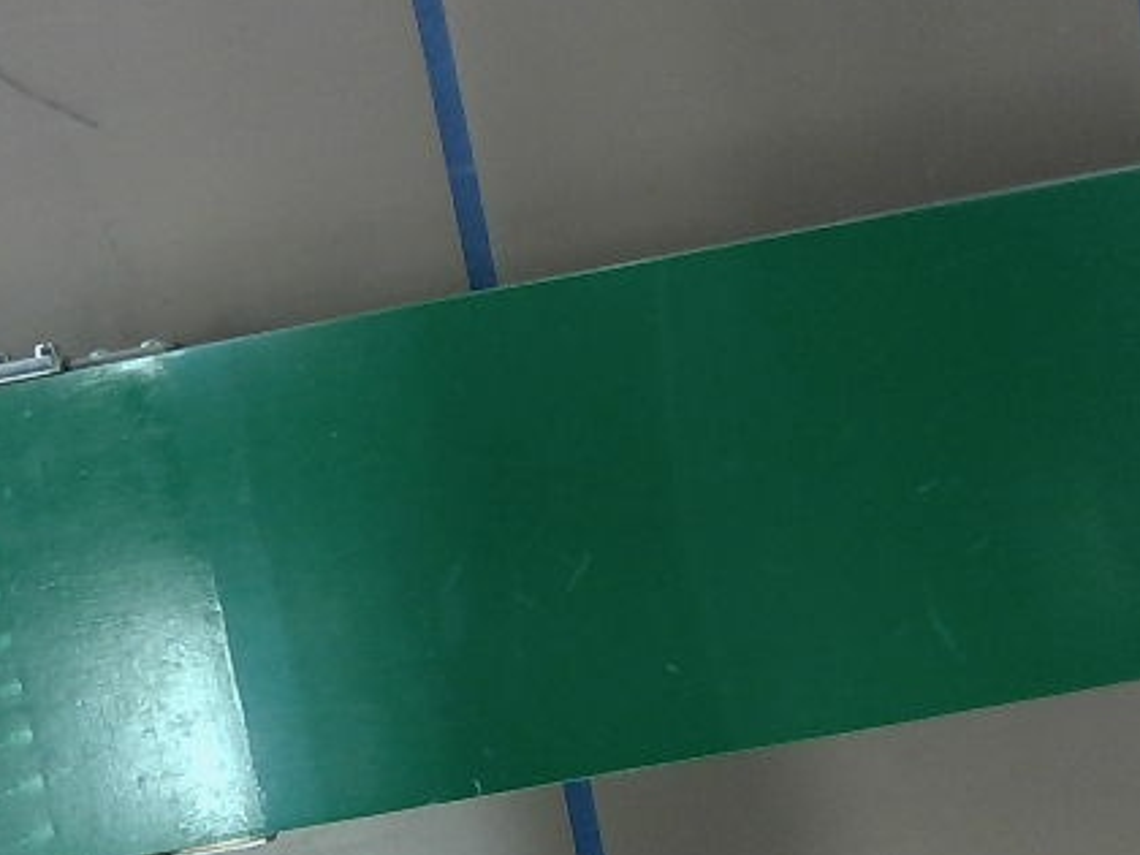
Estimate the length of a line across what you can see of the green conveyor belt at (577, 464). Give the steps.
Actual size ≈ 14.8 cm
Opposite edges: (543, 284), (634, 767)
Size in the image = sqrt((634 - 543)^2 + (767 - 284)^2) = 491 px
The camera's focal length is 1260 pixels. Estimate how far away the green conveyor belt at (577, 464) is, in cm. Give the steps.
Distance = focal length * actual size / size in the image = 1260 * 14.8 / 491 = 38.0 cm
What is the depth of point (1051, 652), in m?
0.379
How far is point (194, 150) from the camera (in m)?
0.436
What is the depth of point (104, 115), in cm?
43.5
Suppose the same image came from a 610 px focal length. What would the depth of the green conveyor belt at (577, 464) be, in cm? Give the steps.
Distance = focal length * actual size / size in the image = 610 * 14.8 / 491 = 18.4 cm
